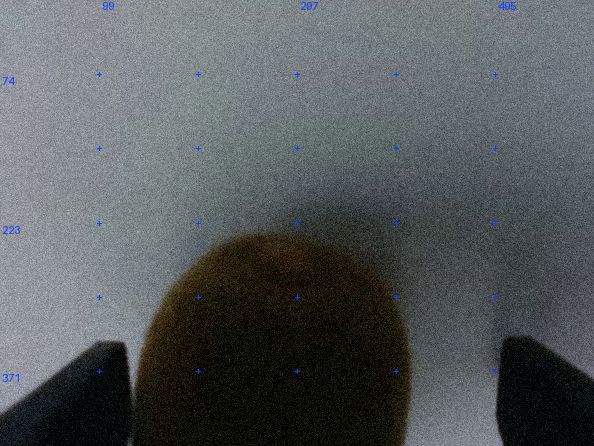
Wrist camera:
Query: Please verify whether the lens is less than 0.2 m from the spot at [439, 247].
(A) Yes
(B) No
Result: (A) Yes
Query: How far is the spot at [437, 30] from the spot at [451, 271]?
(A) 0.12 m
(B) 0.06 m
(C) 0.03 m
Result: (B) 0.06 m
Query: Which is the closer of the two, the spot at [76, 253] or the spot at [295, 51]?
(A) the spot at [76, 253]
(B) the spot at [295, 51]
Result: (B) the spot at [295, 51]
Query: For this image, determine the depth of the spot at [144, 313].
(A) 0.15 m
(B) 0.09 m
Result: (A) 0.15 m
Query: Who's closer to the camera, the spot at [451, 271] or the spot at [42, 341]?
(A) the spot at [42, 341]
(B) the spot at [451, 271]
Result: (B) the spot at [451, 271]
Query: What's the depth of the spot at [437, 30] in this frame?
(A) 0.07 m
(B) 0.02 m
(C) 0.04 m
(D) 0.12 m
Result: (D) 0.12 m
